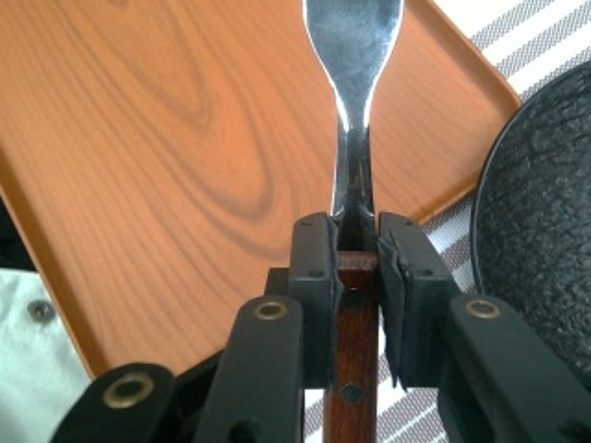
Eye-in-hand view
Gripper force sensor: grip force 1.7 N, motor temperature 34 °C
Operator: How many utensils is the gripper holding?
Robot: Just one.
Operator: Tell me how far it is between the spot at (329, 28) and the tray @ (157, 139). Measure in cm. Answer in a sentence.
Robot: As the crow flies, the spot at (329, 28) to the tray @ (157, 139) is 18.1 centimetres.
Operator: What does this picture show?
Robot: A black gripper holds a metal utensil with a dark wooden handle over a wood-grain tray, with a black textured dish and a striped cloth beside it.
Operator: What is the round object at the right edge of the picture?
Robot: It is a black dish with a rough, textured surface.
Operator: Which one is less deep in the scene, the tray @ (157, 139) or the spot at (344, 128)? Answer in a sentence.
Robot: From the camera's viewpoint, the closer of the tray @ (157, 139) and the spot at (344, 128) is the spot at (344, 128).
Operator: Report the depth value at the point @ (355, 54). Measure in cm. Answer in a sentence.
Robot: The point @ (355, 54) lies at roughly 8.7 centimetres from the camera.
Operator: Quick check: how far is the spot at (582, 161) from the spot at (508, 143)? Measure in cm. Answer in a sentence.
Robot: As the crow flies, the spot at (582, 161) to the spot at (508, 143) is 4.3 centimetres.
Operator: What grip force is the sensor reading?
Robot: The grip force reads 1.7 N.
